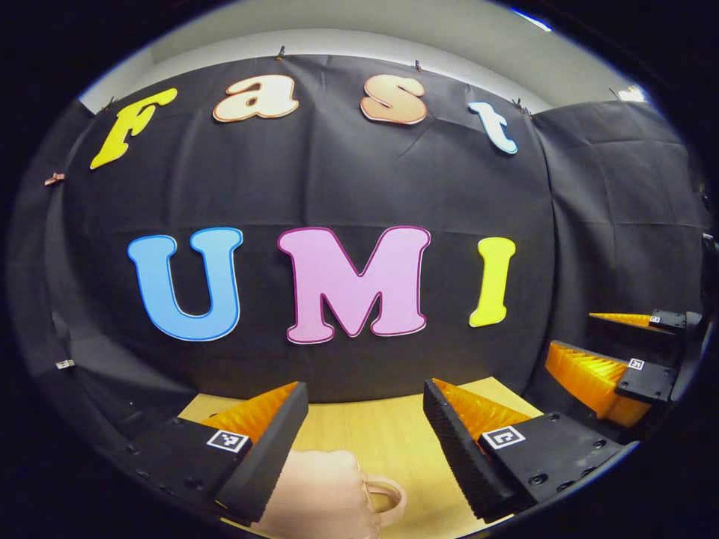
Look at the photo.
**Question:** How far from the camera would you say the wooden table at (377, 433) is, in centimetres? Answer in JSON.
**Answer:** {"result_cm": 54.2}

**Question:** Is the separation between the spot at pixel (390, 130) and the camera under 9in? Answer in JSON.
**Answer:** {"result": false}

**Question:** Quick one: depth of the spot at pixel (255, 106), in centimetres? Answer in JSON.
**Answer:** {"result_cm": 45.8}

